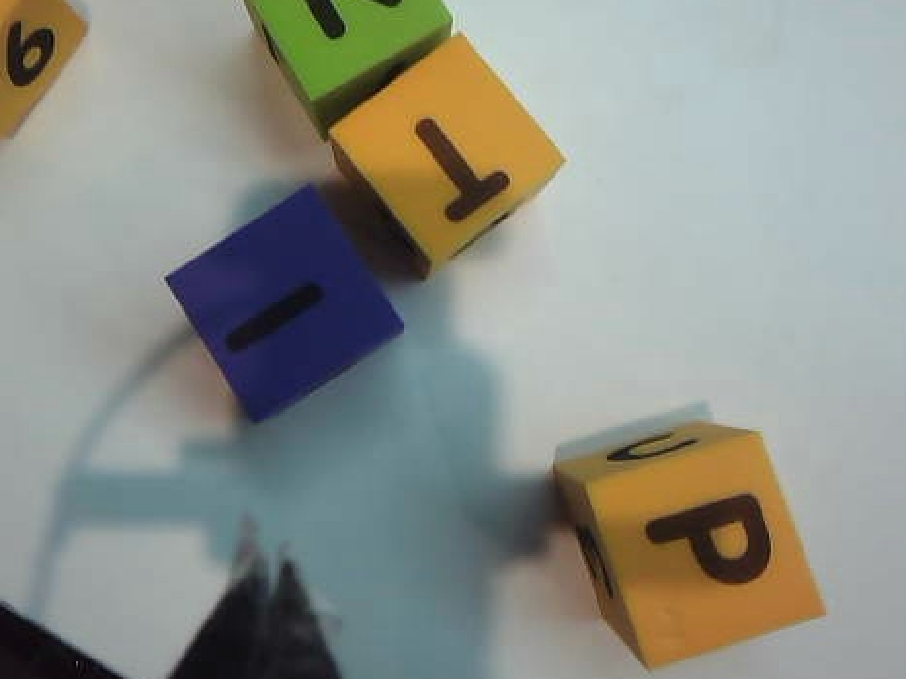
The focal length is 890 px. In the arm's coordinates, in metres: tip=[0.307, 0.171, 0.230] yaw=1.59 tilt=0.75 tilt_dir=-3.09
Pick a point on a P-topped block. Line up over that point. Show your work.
P-topped block: pixel (688, 547)
Where the gripper would land: (351, 468)
Offset right in the picture: about 0.093 m
Offset up in the picture: about -0.016 m
Picture right, in the arm's axes = (cos(yaw), sin(yaw)) = (cos(1.59), sin(1.59)) = (-0.019, 1.000)
Picture up, in the arm's axes = (-sin(yaw), cos(yaw)) = (-1.000, -0.019)
Move = offset right * picture right + offset up * picture up = 0.093 * (-0.019, 1.000) + (-0.016) * (-1.000, -0.019) = (0.014, 0.093) m
Goal = tip + move = (0.307, 0.171) + (0.014, 0.093) = (0.321, 0.264) m
Distance to move = sqrt(0.014^2 + 0.093^2) = 0.094 m
Lined up before moving (within 0.02 m)? 0.094 >= 0.02, so no
